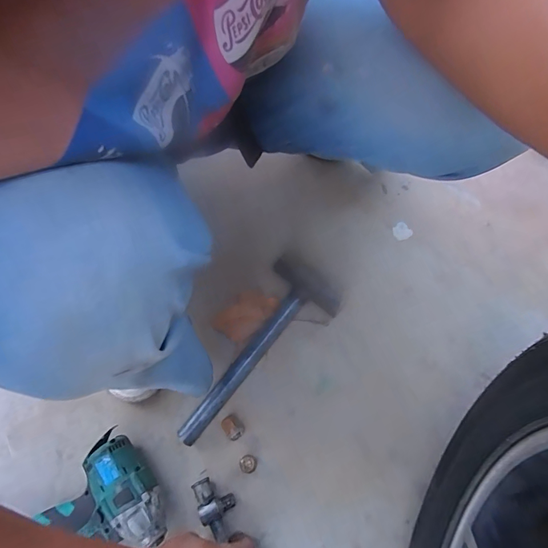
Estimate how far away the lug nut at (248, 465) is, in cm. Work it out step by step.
Endpoints: (248, 454), (248, 473)
Actual size ≈ 2.5 cm
Apparent size = 473 − 454 = 19 px
Focal length ≈ 390 px
Depth = focal length × actual size ÷ apparent size = 390 × 2.5 ÷ 19 = 51.3 cm
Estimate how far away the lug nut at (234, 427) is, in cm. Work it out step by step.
Endpoints: (225, 417), (239, 438)
Actual size ≈ 3.4 cm
Apparent size = √((239 − 225)² + (438 − 417)²) = 25 px
Depth = focal length × actual size ÷ apparent size = 390 × 3.4 ÷ 25 = 53.0 cm
